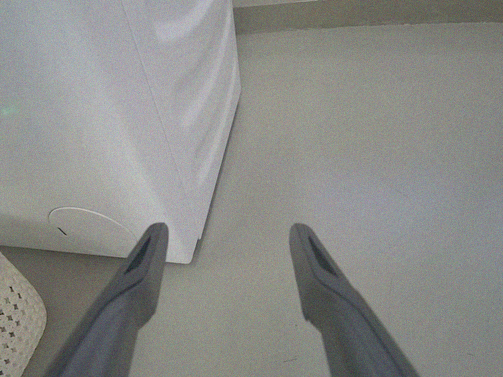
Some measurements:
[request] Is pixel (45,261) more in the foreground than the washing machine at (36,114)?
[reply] nope
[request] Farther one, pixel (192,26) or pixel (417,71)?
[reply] pixel (417,71)
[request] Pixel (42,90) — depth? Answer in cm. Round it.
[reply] 18 cm
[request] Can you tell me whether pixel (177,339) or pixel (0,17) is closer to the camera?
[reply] pixel (0,17)
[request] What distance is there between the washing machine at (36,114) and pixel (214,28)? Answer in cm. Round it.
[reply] 29 cm
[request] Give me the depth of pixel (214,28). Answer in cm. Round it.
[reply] 41 cm
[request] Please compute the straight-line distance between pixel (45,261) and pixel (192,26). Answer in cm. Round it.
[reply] 38 cm
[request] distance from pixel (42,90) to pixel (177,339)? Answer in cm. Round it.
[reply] 29 cm
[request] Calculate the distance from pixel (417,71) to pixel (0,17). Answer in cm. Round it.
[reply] 71 cm
